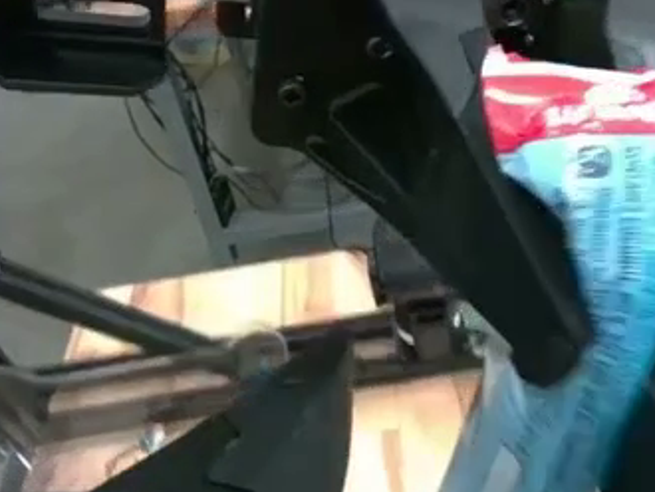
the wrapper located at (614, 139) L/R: right
